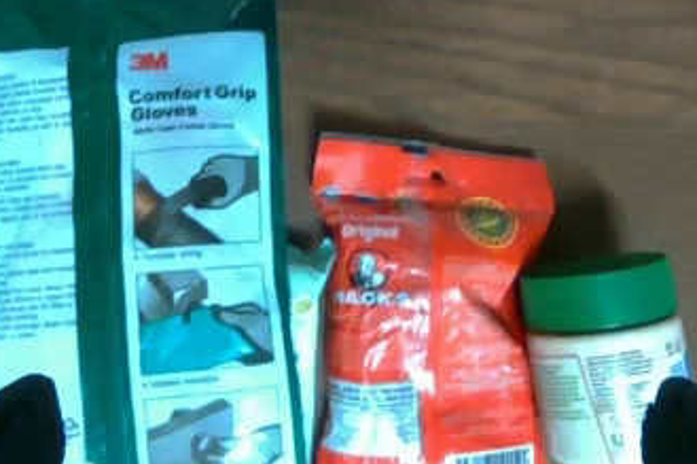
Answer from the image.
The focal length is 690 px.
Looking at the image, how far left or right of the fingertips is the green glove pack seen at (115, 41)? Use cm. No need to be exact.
The off-center distance of the green glove pack from the gripper centerline is 10 cm to the left.

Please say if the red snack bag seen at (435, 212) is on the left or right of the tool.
For alignment with the red snack bag seen at (435, 212), the direction of travel is right.

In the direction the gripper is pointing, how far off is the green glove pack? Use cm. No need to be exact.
Ignoring sideways offset, the green glove pack is ahead of the fingertips along the gripper's axis by 21 cm.

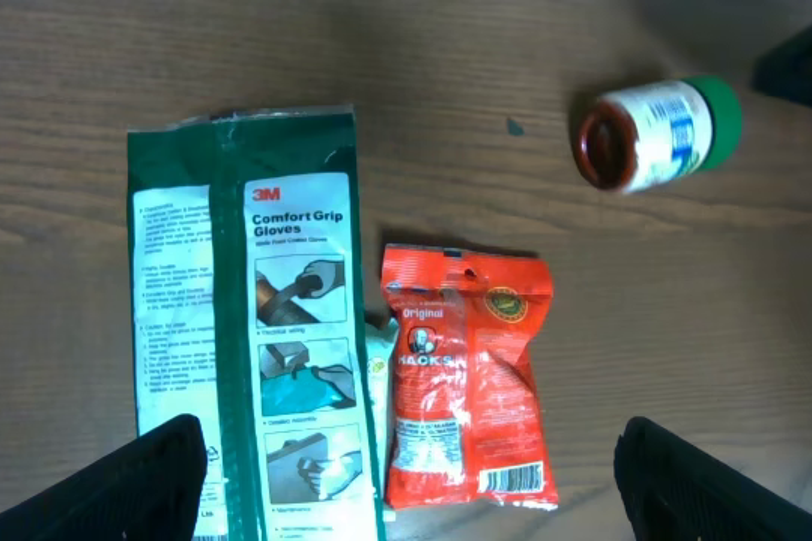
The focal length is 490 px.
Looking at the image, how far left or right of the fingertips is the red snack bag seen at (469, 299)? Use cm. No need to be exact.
The off-center distance of the red snack bag from the gripper centerline is 4 cm to the right.

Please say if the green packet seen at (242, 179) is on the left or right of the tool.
For alignment with the green packet seen at (242, 179), the direction of travel is left.

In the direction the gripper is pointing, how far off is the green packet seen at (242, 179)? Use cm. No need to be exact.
Ignoring sideways offset, the green packet seen at (242, 179) is ahead of the fingertips along the gripper's axis by 21 cm.

